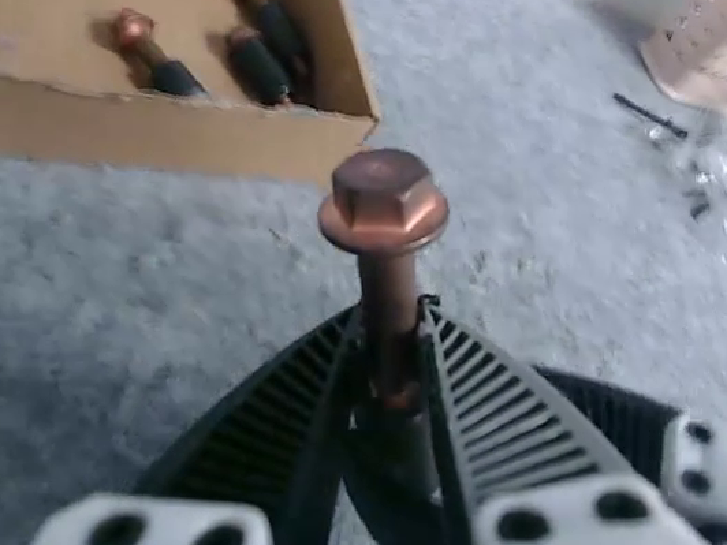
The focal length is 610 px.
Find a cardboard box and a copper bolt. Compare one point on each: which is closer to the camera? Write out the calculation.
Cardboard box: at (58, 97), depth ≈ 20.7 cm
Copper bolt: at (134, 28), depth ≈ 27.2 cm
Depths: 20.7 < 27.2
Closer to the camera: cardboard box
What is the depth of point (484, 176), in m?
0.36
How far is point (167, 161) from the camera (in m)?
0.25
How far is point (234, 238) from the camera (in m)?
0.26
